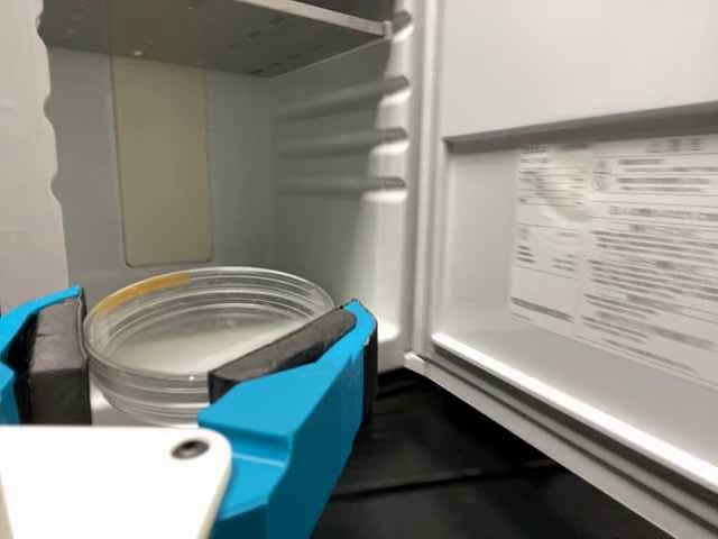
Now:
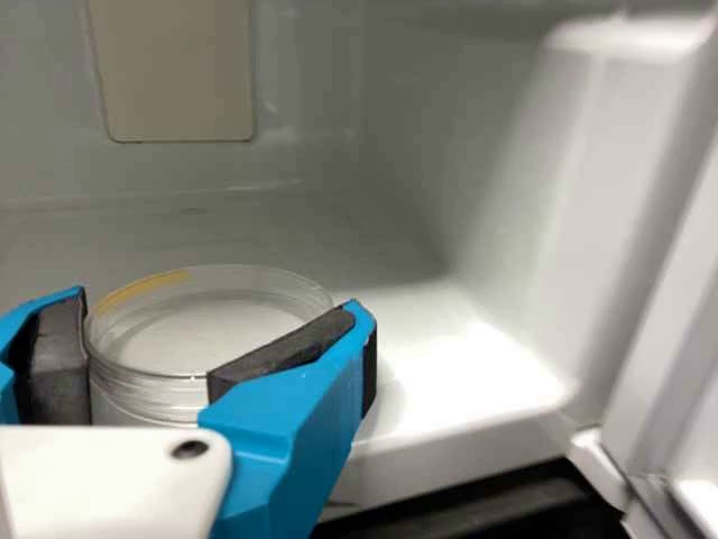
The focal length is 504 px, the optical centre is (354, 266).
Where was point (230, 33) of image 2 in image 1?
[193, 193]
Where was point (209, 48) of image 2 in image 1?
[181, 202]
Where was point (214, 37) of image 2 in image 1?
[184, 195]
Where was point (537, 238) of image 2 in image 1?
[376, 274]
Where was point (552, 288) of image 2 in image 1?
[385, 294]
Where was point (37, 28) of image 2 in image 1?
[84, 195]
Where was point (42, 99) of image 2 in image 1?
[81, 235]
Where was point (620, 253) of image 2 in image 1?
[405, 270]
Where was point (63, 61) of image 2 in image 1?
[96, 212]
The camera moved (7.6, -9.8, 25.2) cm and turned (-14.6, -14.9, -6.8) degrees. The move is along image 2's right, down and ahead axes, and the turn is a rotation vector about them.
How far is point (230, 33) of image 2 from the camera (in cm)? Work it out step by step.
Same point in image 1: (193, 193)
Lens distortion: small
Corrected for the turn = (193, 193) rotated by (14.6, 14.9, 6.8) degrees = (341, 48)
Parallax in x = 341 - 230 = 111 px
Pixels from centre = 341 - 354 = -13 px
Depth = (focal length * move right - pixels from centre * move ahead) / parallax = (504 * 7.6 - (-13) * 25.2) / 111 = (3830.4 - (-327.6)) / 111 = 4158 / 111 = 37.5 cm
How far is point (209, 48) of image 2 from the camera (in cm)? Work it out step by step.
Same point in image 1: (181, 202)
Lens distortion: small
Corrected for the turn = (181, 202) rotated by (14.6, 14.9, 6.8) degrees = (328, 58)
Parallax in x = 328 - 209 = 119 px
Pixels from centre = 328 - 354 = -26 px
Depth = (focal length * move right - pixels from centre * move ahead) / parallax = (504 * 7.6 - (-26) * 25.2) / 119 = (3830.4 - (-655.2)) / 119 = 4485.6 / 119 = 37.7 cm
